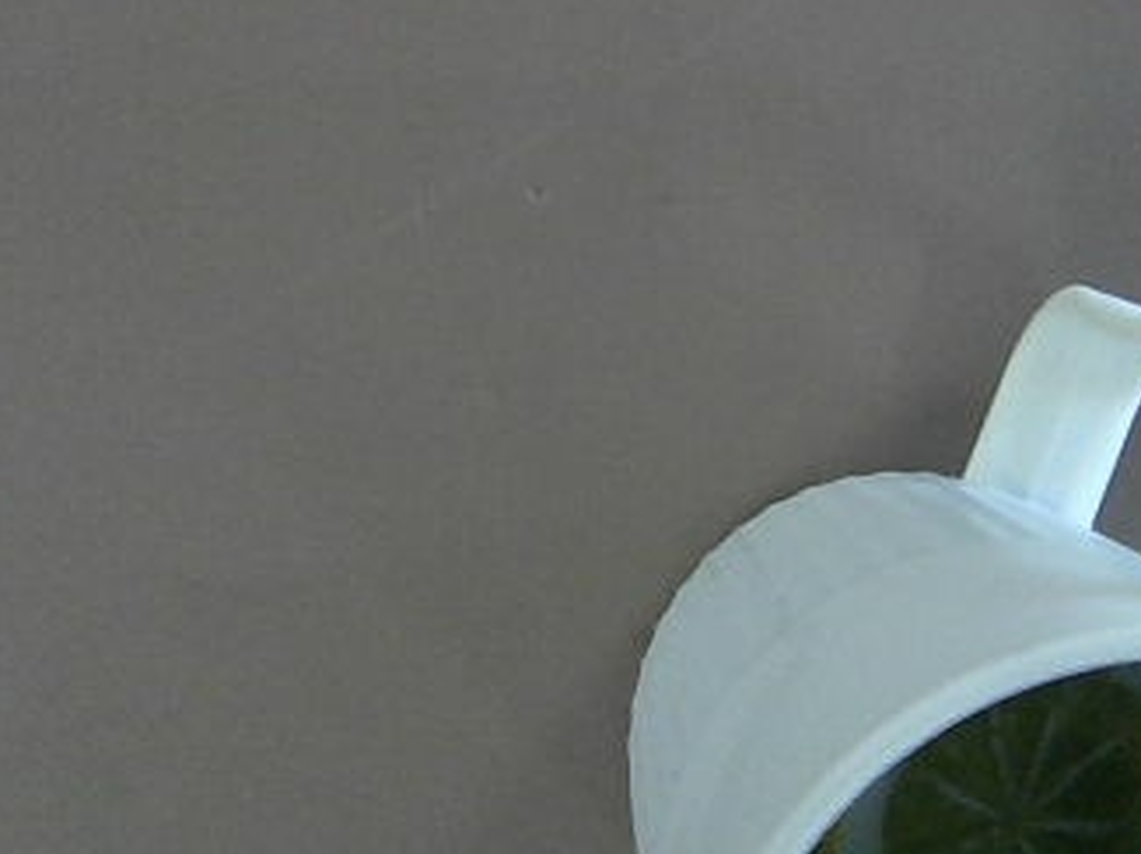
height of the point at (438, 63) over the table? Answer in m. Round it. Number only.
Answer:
0.00
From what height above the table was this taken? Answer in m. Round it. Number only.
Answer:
0.23
